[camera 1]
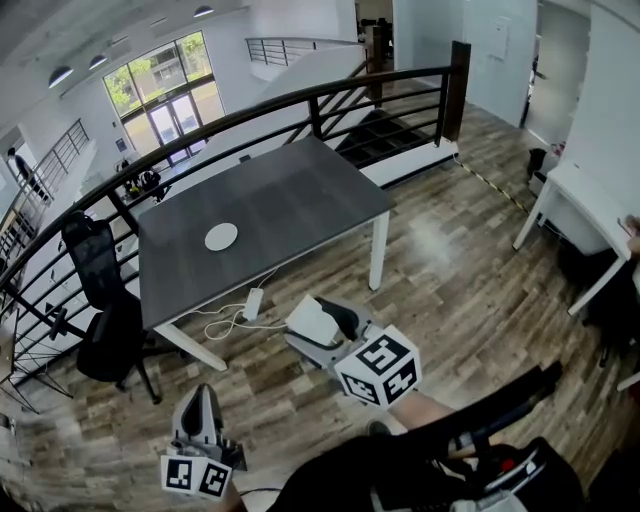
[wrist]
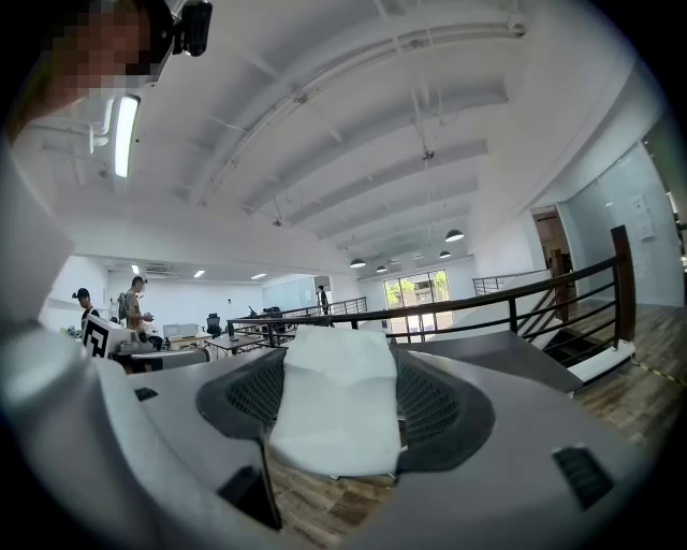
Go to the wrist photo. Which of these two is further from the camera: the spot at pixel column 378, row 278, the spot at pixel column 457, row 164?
Farther: the spot at pixel column 378, row 278

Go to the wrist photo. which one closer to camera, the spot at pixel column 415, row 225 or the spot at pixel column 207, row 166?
The spot at pixel column 207, row 166.

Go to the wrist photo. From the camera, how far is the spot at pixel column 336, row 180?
About 12.1 feet from the camera.

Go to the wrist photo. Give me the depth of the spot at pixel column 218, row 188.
That's 8.3 feet.

